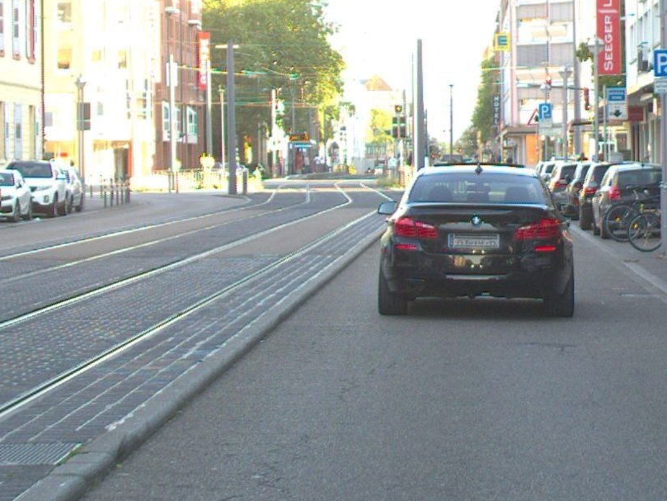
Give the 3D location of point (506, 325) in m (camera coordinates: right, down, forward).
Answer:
(1.59, 0.69, 25.98)

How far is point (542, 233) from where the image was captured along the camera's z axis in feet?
85.2

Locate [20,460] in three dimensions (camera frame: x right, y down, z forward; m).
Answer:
(-1.49, 1.00, 13.60)

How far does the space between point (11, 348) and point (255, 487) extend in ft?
30.4

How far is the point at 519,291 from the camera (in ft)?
85.0

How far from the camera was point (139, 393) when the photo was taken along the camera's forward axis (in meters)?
17.5

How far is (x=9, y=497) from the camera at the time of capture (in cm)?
1213

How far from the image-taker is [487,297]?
27.1 metres

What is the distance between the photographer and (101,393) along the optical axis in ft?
57.6

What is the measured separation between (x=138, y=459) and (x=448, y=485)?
155 centimetres

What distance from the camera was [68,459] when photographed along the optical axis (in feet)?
45.1

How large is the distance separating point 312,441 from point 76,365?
4751 millimetres

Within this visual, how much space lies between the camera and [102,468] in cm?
1318

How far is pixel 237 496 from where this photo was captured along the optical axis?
12788mm

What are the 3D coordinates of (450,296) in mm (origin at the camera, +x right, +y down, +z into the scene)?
(1110, 437, 26776)
